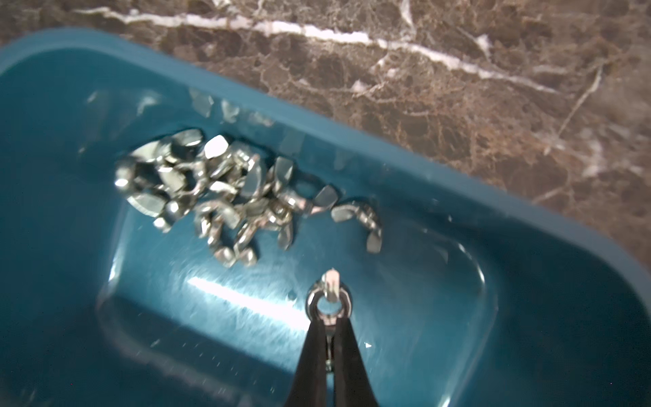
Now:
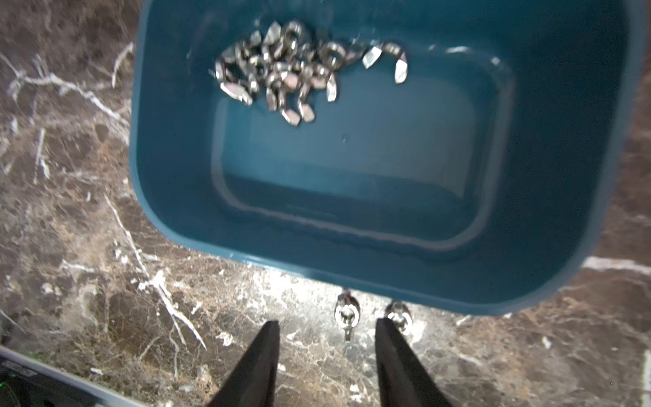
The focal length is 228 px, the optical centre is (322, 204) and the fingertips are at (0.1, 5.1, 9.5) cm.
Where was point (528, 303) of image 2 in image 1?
out of view
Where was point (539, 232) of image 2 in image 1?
out of view
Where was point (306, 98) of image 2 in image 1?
[248, 241]
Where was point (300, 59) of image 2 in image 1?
[248, 189]
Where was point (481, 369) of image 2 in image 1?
out of view
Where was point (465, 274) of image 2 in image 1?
out of view
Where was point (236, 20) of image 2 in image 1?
[161, 113]
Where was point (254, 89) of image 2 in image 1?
[175, 213]
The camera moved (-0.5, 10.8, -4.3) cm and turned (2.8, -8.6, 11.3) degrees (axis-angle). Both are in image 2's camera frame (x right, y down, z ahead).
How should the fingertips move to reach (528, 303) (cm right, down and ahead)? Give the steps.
Match in image 1: out of view, so can't triangulate
Depth by eye ≈ 10.3 cm
Right of the camera ≈ 9.3 cm
Down from the camera ≈ 4.2 cm
Offset = (right, down, depth) - fingertips = (9.3, 4.2, 10.3) - (0.1, 5.1, 9.5) = (9.2, -0.9, 0.8) cm
Is that point where the fingertips would close? no
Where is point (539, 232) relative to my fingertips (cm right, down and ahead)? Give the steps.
Match in image 1: out of view, so can't triangulate
Depth by eye ≈ 11.9 cm
Right of the camera = (x - centre x) * depth / focal length = (539 - 322) * 11.9 / 228 = 11.3 cm
Down from the camera = (y - centre y) * depth / focal length = (232 - 204) * 11.9 / 228 = 1.5 cm
Offset = (right, down, depth) - fingertips = (11.3, 1.5, 11.9) - (0.1, 5.1, 9.5) = (11.2, -3.6, 2.4) cm
Is that point where the fingertips would close? no
